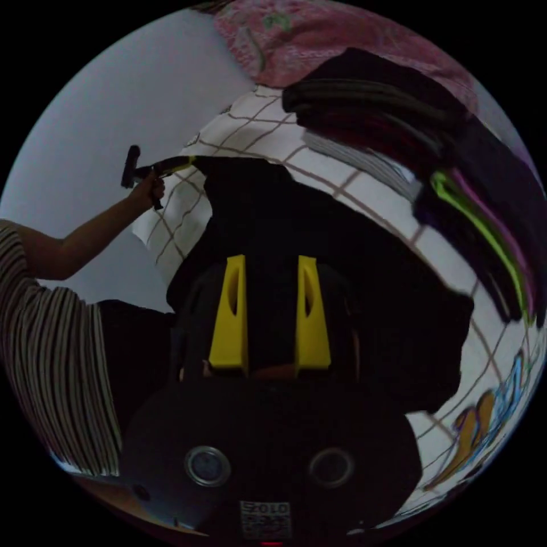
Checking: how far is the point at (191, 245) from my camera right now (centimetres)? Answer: The camera is 59 cm from the point at (191, 245).
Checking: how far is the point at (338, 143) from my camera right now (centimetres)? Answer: The camera is 34 cm from the point at (338, 143).
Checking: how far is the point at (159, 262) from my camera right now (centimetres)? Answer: The camera is 71 cm from the point at (159, 262).
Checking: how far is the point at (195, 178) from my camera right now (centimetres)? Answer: The camera is 67 cm from the point at (195, 178).
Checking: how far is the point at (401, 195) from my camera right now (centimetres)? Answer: The camera is 33 cm from the point at (401, 195).
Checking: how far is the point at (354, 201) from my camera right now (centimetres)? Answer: The camera is 38 cm from the point at (354, 201).
